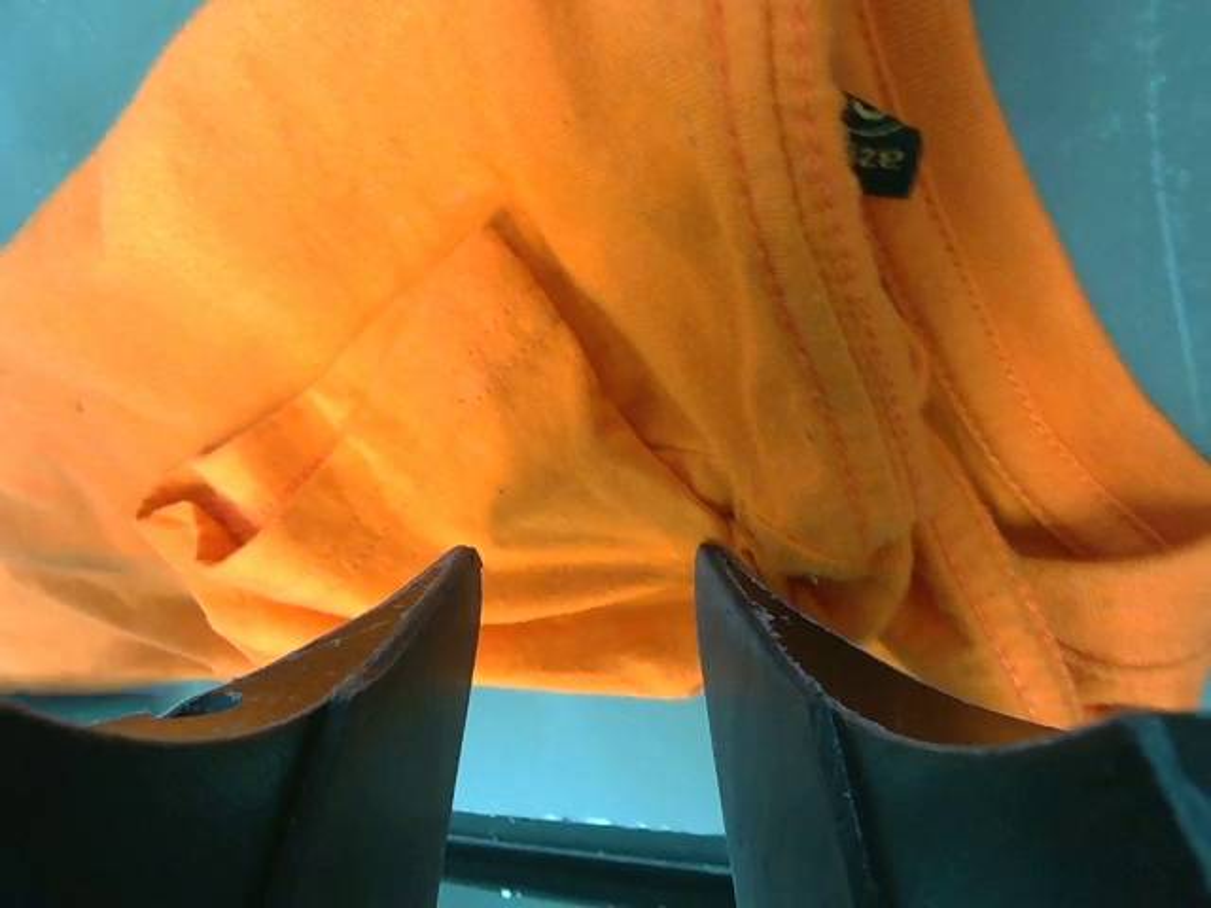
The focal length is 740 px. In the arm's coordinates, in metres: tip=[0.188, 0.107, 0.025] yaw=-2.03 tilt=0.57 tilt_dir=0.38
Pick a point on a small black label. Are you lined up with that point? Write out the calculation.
Small black label: at (884, 146)
Going straight down, the gripper lands at: (588, 558)
Offset right in the picture ≈ 0.042 m
Offset up in the picture ≈ 0.080 m
Picture right, in the arm's axes = (cos(yaw), sin(yaw)) = (cos(-2.03), sin(-2.03)) = (-0.443, -0.896)
Picture up, in the arm's axes = (-sin(yaw), cos(yaw)) = (0.896, -0.443)
Move = offset right · picture right + offset up · picture up = 0.042 · (-0.443, -0.896) + 0.080 · (0.896, -0.443) = (0.053, -0.073) m
Goal = tip + move = (0.188, 0.107) + (0.053, -0.073) = (0.241, 0.034) m
Length of the move = √(0.053² + (-0.073)²) = 0.090 m
Lined up (within 0.02 m)? 0.090 ≥ 0.02, so no
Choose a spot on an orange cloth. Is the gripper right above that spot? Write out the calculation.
Orange cloth: at (532, 282)
Going straight down, the gripper lands at: (588, 558)
Offset right in the picture ≈ -0.010 m
Offset up in the picture ≈ 0.055 m
Picture right, in the arm's axes = (cos(yaw), sin(yaw)) = (cos(-2.03), sin(-2.03)) = (-0.443, -0.896)
Picture up, in the arm's axes = (-sin(yaw), cos(yaw)) = (0.896, -0.443)
Move = offset right · picture right + offset up · picture up = -0.010 · (-0.443, -0.896) + 0.055 · (0.896, -0.443) = (0.054, -0.015) m
Goal = tip + move = (0.188, 0.107) + (0.054, -0.015) = (0.242, 0.092) m
Length of the move = √(0.054² + (-0.015)²) = 0.056 m
Lined up (within 0.02 m)? 0.056 ≥ 0.02, so no
